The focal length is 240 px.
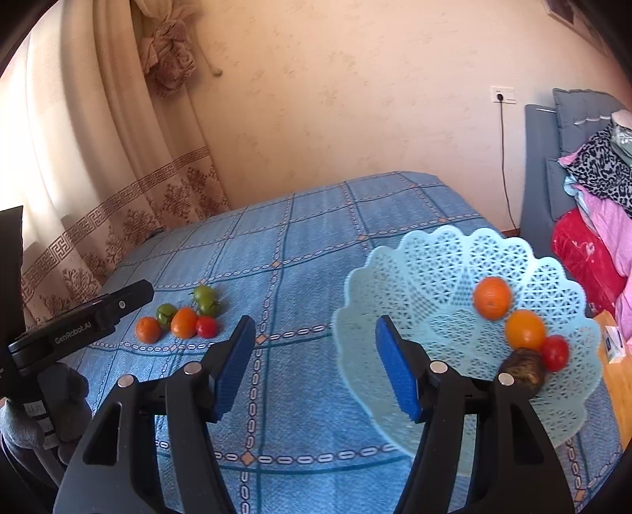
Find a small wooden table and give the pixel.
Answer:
(616,379)

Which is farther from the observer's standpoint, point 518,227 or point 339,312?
point 518,227

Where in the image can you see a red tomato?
(555, 352)

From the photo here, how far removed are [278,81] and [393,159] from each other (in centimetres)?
64.6

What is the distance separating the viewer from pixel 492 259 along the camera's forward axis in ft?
0.636

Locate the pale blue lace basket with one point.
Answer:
(434,276)

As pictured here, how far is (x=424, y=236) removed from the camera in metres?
0.215

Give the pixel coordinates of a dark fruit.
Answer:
(523, 369)

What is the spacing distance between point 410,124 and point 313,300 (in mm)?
1040

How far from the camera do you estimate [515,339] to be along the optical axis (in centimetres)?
13.2

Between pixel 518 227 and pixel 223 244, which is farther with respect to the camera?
pixel 518 227

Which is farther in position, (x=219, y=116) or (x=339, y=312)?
(x=219, y=116)

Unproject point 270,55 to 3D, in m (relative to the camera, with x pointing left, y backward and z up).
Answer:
(0.189, -0.779, 0.904)

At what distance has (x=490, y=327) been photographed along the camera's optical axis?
16.9 centimetres

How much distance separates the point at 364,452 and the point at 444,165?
124.3 cm

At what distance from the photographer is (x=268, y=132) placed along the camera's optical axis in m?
1.002

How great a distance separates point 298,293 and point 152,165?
78.2cm

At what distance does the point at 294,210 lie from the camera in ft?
1.595

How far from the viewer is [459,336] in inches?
6.79

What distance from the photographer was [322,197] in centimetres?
50.6

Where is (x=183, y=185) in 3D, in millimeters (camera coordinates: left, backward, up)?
(483, -776, 275)
